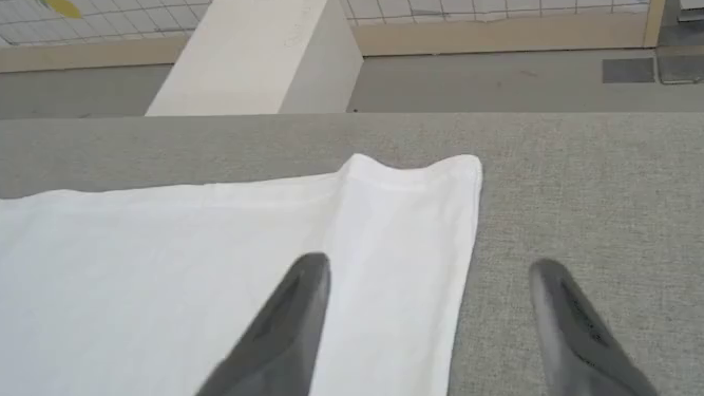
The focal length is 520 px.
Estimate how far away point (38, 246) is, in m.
0.32
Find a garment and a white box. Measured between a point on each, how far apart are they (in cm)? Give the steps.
Garment: pixel (79, 305), depth ≈ 28.1 cm
White box: pixel (267, 62), depth ≈ 72.4 cm
Difference across the image ≈ 26.7 cm
Depth difference = 72.4 − 28.1 = 44.3 cm
Straight-line distance = √(difference across the image² + depth difference²) = √(26.7² + 44.3²) = 51.7 cm
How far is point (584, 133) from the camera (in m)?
0.29
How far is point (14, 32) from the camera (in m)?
1.05
